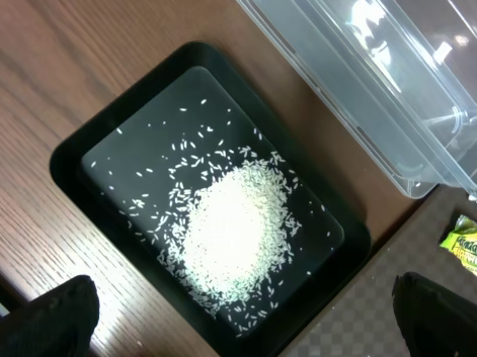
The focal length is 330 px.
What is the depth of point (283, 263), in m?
0.35
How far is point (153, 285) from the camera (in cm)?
31.2
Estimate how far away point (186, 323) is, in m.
0.33
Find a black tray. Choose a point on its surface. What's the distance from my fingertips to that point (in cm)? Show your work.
Where the fingertips would meet: at (240, 291), depth ≈ 9.5 cm
Black tray: at (121, 146), depth ≈ 32.6 cm
Forward = object depth - fingertip depth = 32.6 - 9.5 = 23.1 cm
Right of the fingertips ≈ -12.1 cm
Down from the fingertips ≈ -6.3 cm
Distance = sqrt(forward^2 + right^2 + down^2) = sqrt(23.1^2 + (-12.1)^2 + (-6.3)^2) = 26.8 cm
